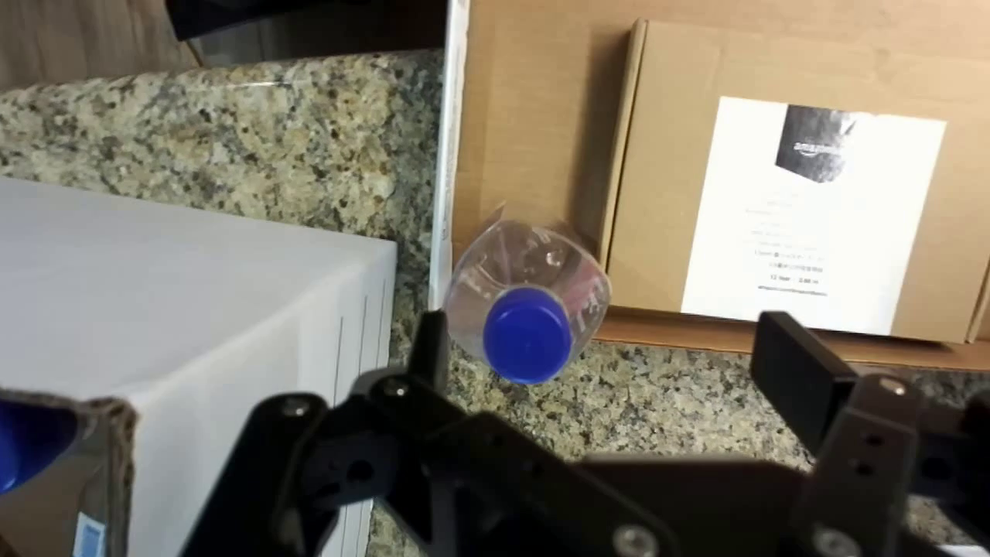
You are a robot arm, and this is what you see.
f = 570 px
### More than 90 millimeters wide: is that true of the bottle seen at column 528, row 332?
No.

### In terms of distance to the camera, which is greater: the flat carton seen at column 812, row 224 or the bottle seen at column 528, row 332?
the flat carton

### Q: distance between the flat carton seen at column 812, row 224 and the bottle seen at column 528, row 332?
23 centimeters

